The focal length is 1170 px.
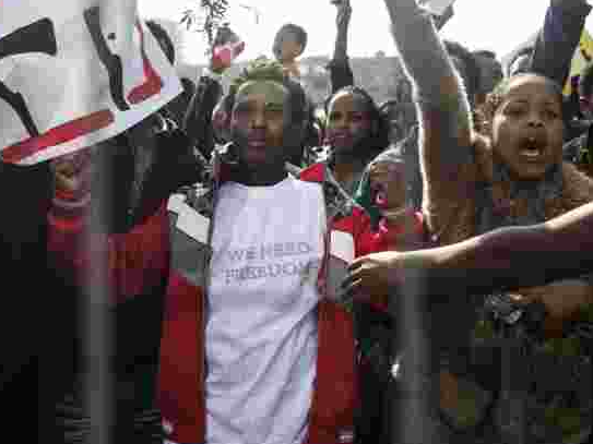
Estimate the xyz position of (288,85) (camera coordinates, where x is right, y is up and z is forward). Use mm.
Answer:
(-21, 375, 3205)

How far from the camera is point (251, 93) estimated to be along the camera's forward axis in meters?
3.14

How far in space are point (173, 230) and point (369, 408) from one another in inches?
34.8

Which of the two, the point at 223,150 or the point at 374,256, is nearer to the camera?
the point at 374,256

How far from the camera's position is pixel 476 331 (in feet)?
8.58

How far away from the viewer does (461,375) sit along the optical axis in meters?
2.64

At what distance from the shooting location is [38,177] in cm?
304

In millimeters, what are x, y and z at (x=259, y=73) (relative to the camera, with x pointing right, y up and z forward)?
(-101, 405, 3180)

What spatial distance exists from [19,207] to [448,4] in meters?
1.56

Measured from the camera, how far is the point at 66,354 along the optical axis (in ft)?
10.2

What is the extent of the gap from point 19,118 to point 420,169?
97 cm

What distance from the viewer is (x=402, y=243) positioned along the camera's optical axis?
8.82 feet

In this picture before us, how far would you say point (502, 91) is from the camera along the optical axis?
2.82 m

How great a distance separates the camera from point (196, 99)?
438 cm

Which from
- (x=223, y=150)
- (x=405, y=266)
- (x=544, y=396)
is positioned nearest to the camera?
(x=405, y=266)

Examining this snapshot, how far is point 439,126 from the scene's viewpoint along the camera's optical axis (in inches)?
104

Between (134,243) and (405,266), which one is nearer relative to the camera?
(405,266)

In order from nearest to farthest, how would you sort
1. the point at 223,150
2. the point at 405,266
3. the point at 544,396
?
1. the point at 405,266
2. the point at 544,396
3. the point at 223,150

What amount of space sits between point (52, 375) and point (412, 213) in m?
1.09

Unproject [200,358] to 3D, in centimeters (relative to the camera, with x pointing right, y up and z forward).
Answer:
(-23, -33, 284)

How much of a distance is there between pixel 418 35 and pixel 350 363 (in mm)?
824

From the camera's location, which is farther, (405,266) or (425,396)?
(425,396)

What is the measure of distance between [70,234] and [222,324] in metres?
0.44
